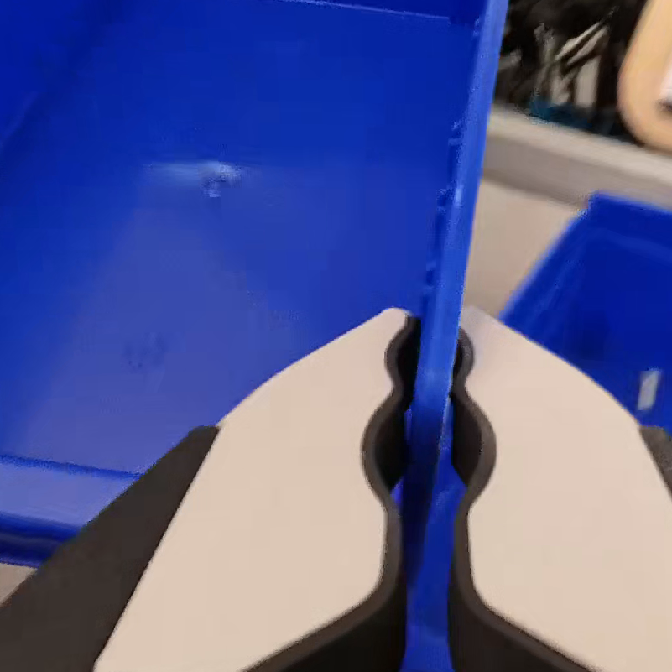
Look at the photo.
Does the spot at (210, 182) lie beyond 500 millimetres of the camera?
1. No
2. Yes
1. No
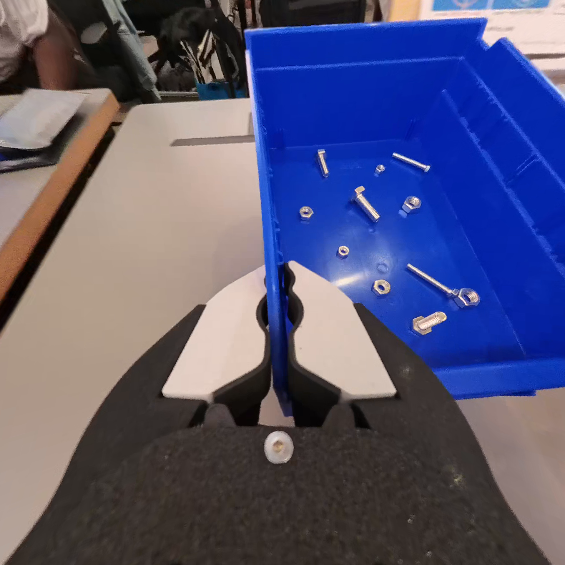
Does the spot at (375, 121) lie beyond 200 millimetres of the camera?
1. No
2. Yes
2. Yes
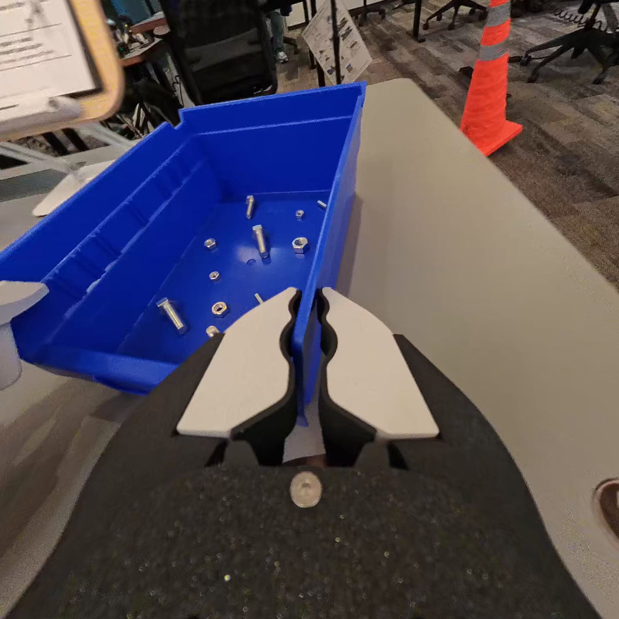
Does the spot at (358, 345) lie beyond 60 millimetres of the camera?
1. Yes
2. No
1. Yes
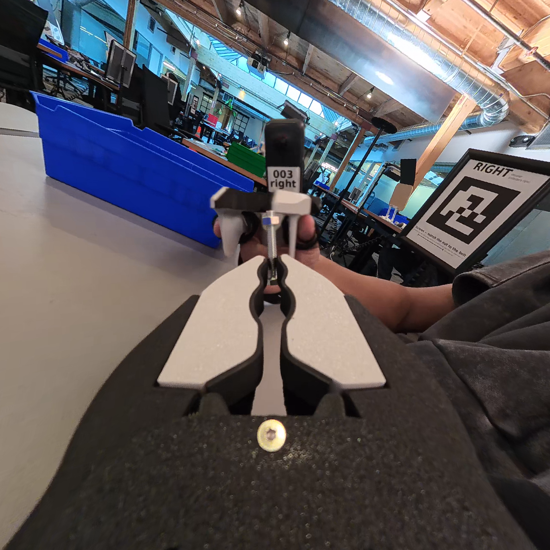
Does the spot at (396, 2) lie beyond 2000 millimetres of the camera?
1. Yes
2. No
1. Yes
